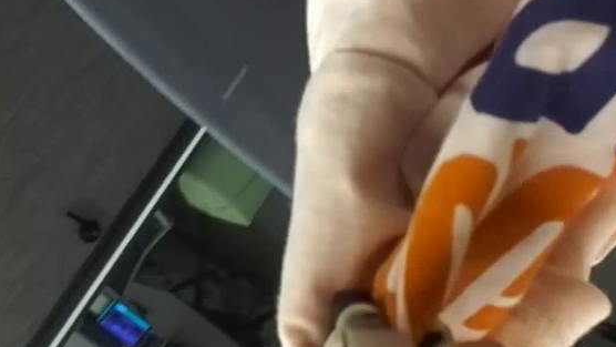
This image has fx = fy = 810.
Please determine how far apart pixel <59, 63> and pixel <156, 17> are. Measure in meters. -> 1.711 m.
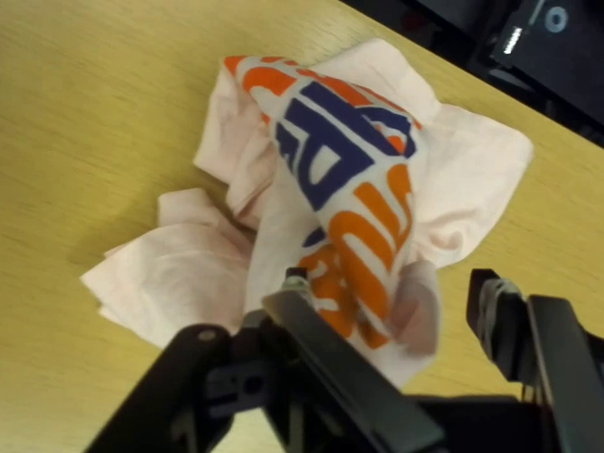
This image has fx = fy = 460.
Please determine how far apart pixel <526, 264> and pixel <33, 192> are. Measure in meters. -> 0.330 m.
